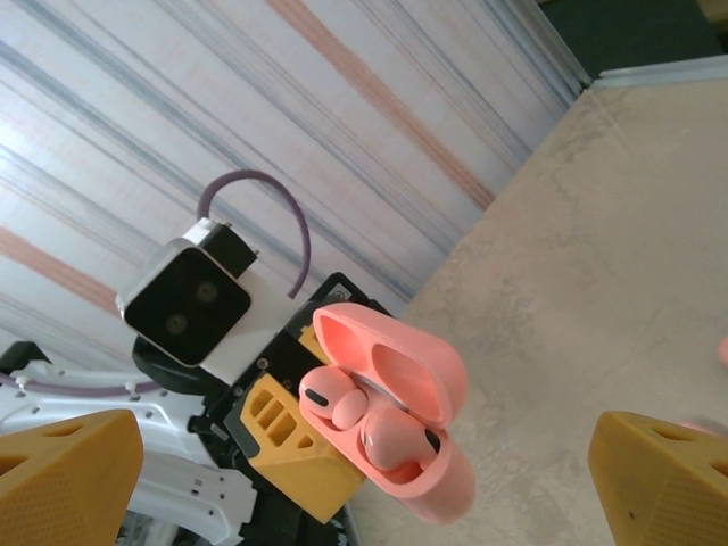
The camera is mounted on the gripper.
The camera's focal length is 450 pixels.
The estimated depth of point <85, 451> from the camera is 7.8cm.
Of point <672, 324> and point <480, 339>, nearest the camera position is point <672, 324>.
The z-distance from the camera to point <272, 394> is 17.6cm.
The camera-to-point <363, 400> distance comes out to 12.9cm.
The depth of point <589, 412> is 42.0cm.
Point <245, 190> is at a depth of 71.3cm.
